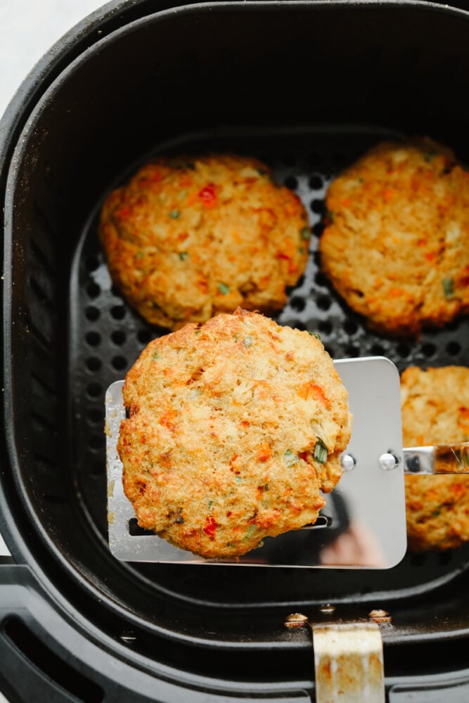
<question>Can you tell how far the crab cake @ <231, 434> is from the camera? Reply in plain English.</question>
<answer>Roughly 339 mm.</answer>
<question>From the camera, how far is the stainless steel spatula head @ <346, 508>? Reply in plain English.</question>
<answer>381 mm.</answer>
<question>What depth would a depth sensor at the camera report for the spot at <395, 277>? Reply in plain English.</question>
<answer>Estimated at 412 mm.</answer>
<question>Estimate the distance between the camera and the spot at <395, 217>. Reply in plain English.</question>
<answer>414 mm from the camera.</answer>
<question>depth of the spot at <409, 356>
Reply in plain English.</question>
<answer>Somewhere near 429 mm.</answer>
<question>What's the depth of the spot at <343, 39> in this frame? Reply in plain English.</question>
<answer>I'd say 381 mm.</answer>
<question>What's the distance between the spot at <395, 217> and the stainless steel spatula head @ <346, 508>? Reply in plain English.</question>
<answer>It's about 113 mm.</answer>
